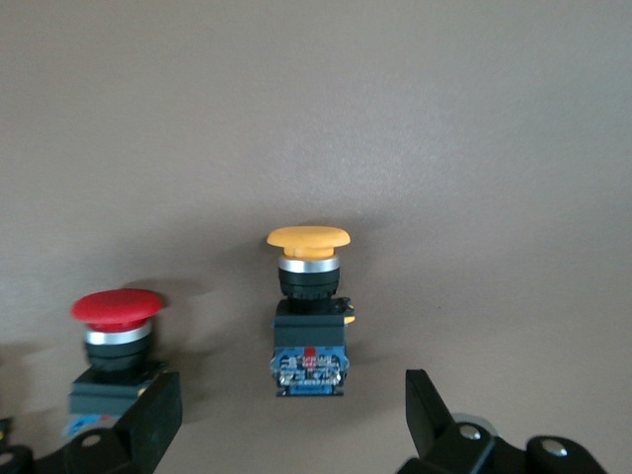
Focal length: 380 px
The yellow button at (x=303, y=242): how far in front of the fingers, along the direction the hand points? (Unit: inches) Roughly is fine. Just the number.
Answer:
1
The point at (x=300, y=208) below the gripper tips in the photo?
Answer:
no
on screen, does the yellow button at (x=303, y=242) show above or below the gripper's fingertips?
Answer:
above
